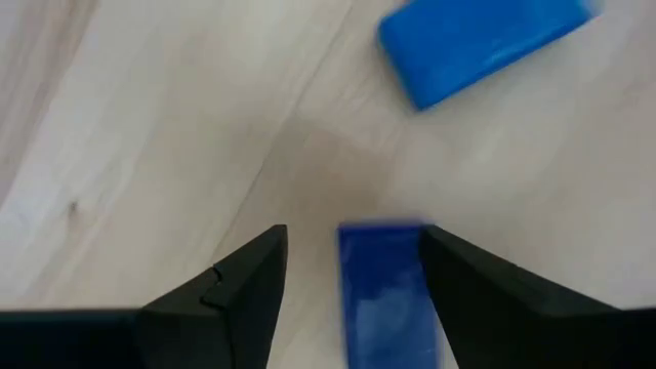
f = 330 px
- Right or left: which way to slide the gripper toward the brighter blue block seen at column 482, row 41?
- right
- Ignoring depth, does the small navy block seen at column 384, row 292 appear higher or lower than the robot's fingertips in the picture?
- lower
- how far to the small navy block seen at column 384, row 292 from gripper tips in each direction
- 1.0 cm right, 2.1 cm down and 0.2 cm back
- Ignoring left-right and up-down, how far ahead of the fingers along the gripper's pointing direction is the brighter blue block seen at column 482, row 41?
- approximately 2.3 cm
